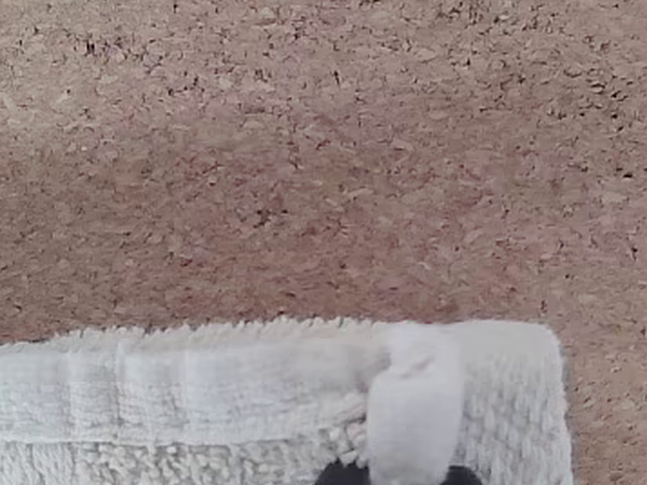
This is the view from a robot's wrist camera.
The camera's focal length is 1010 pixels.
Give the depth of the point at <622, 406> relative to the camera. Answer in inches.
About 5.0 in.
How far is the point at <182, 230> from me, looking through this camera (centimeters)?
About 13.5 cm.
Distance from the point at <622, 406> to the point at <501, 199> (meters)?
About 0.032 m.
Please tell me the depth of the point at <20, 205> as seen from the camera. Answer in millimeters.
About 138 mm.
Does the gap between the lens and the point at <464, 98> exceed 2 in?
Yes.
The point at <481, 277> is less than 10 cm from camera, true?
No.
